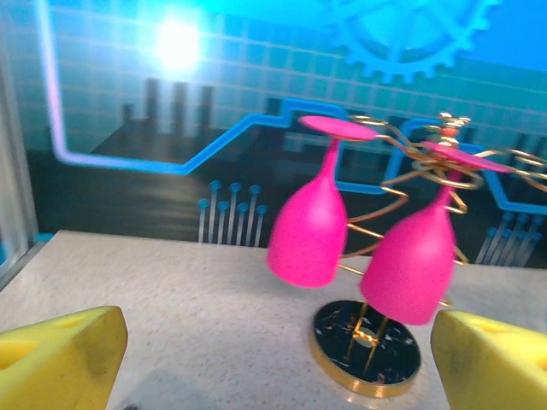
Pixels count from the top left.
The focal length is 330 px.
| depth to the point at [226, 17] (cm) | 49.4 |
| the point at [211, 143] behind the point at [127, 379] (depth) (cm) | 19.4 |
| the point at [526, 348] depth value (cm) | 7.0 |
| more distant: the point at [412, 307] or the point at [107, 367] | point at [412, 307] |
| sensor-to-point at [487, 351] distance (cm) | 7.0 |
